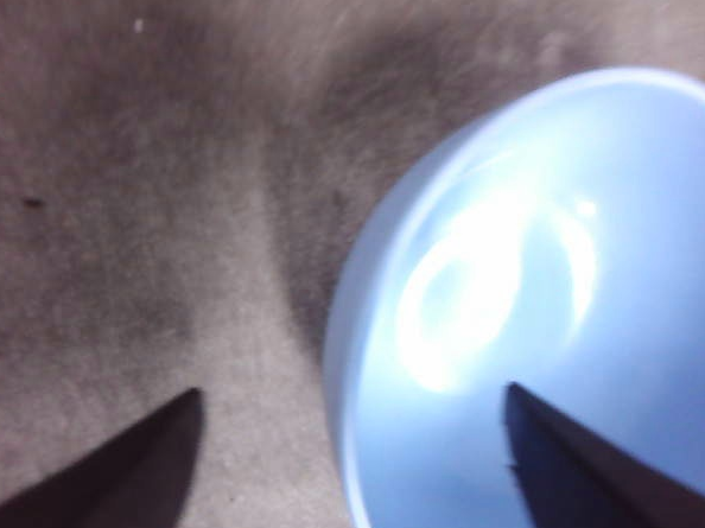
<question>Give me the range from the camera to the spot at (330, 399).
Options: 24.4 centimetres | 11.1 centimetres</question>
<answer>11.1 centimetres</answer>
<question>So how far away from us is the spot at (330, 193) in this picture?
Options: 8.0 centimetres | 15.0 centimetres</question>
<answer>15.0 centimetres</answer>
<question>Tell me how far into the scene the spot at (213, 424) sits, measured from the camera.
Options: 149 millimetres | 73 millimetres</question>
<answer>149 millimetres</answer>
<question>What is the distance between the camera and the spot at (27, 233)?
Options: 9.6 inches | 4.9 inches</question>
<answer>4.9 inches</answer>
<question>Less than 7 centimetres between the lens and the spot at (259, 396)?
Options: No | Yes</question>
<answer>No</answer>
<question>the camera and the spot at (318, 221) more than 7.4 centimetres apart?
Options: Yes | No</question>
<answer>Yes</answer>
